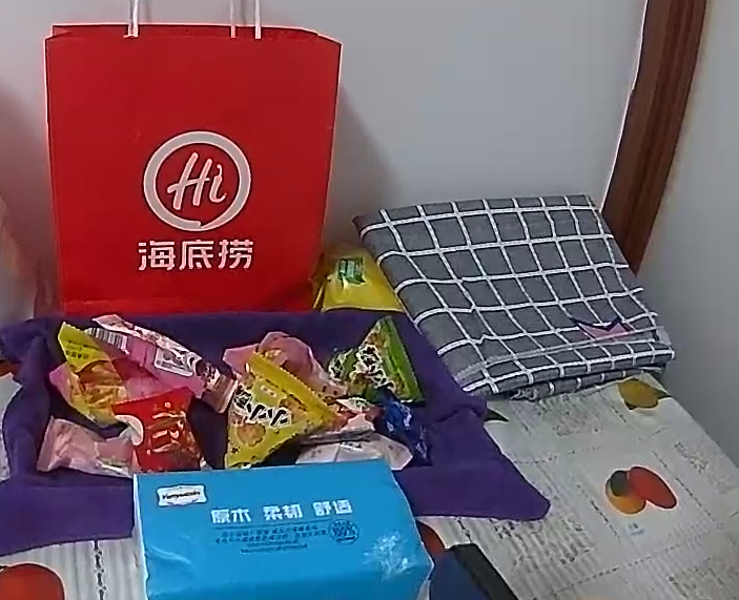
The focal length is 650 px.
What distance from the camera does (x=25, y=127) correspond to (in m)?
0.50

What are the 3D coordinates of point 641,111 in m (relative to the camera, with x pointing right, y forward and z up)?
(0.361, 0.758, 0.241)

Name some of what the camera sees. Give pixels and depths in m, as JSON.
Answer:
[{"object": "blue tissue pack", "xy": [274, 547], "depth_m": 0.308}]

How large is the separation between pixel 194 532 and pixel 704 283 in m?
0.69

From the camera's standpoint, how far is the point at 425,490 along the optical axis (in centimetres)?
42.3

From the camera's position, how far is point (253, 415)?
1.327 feet

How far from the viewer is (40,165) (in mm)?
523

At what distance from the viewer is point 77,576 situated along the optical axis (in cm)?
32.3

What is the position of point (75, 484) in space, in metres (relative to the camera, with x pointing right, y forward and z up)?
(-0.182, 0.364, -0.116)

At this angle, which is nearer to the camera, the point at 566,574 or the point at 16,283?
the point at 566,574

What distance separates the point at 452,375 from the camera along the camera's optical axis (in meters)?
0.55

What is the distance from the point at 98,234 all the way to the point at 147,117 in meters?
0.10

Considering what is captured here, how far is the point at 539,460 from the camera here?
513 millimetres

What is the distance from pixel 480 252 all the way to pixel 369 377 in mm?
246

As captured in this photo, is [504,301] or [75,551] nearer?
[75,551]

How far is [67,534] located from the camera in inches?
13.30

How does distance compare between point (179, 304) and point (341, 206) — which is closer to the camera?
point (179, 304)

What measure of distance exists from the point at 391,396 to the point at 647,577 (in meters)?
0.24
